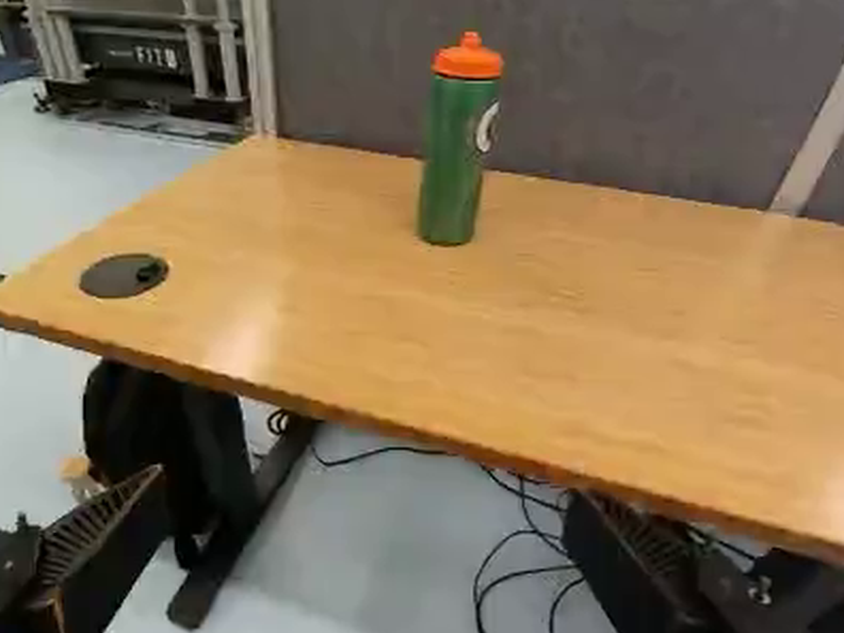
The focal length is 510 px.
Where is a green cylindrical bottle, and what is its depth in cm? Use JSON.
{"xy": [452, 165], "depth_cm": 56.5}
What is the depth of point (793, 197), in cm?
74.5
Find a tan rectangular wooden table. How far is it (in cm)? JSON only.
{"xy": [623, 331], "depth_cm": 50.7}
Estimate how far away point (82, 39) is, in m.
2.772
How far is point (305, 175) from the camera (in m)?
0.796
